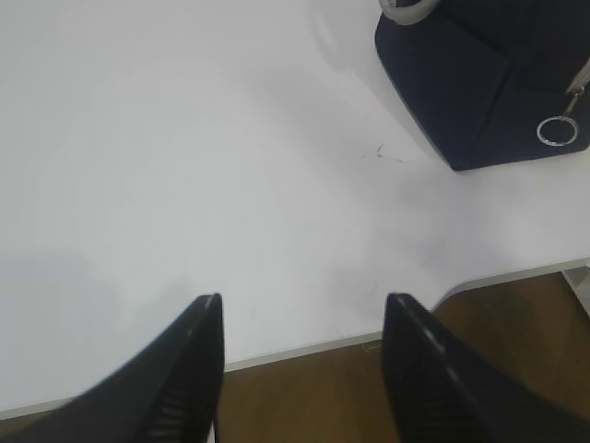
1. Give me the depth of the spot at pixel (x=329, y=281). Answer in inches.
14.6 in
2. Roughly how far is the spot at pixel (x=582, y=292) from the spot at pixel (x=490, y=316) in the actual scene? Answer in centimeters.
24.0 cm
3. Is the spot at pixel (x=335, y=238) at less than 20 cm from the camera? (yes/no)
no
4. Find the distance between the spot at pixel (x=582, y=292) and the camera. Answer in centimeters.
114.0 cm
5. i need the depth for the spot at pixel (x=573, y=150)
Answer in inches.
17.5 in
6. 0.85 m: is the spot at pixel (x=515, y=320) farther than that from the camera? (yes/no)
yes
